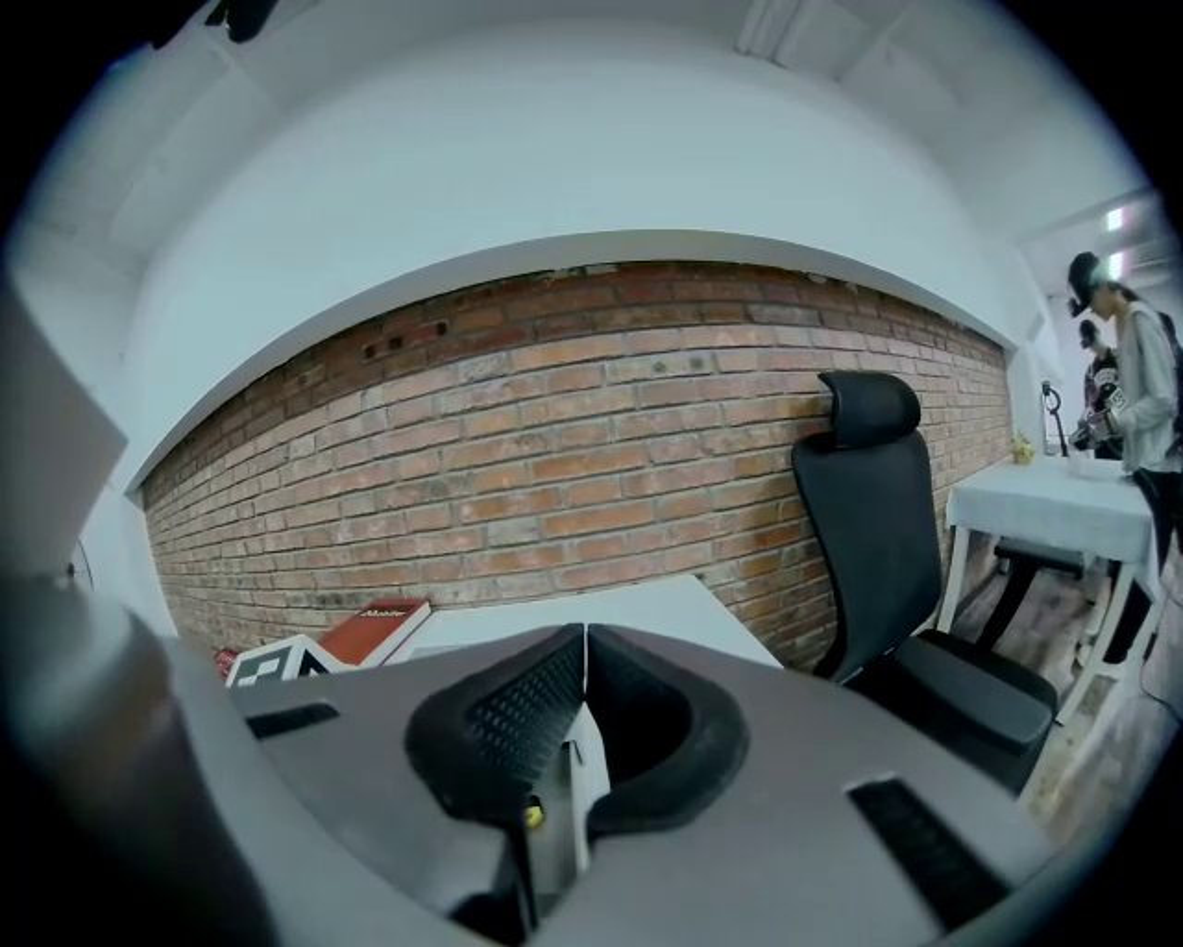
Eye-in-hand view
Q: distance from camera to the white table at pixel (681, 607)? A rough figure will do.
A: It's 45 centimetres away.
